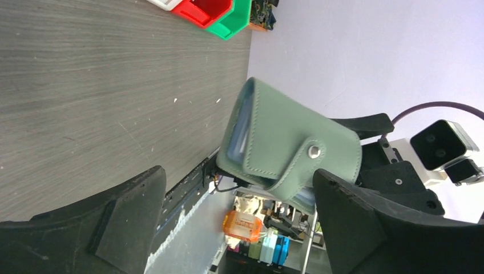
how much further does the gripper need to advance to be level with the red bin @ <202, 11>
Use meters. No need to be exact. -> Roughly 0.35 m ahead of the tips.
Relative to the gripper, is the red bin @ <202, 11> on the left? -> yes
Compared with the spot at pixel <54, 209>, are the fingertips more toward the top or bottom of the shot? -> The fingertips are closer to the top edge than the spot at pixel <54, 209>.
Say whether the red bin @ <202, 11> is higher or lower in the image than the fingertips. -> The red bin @ <202, 11> is higher in the image.
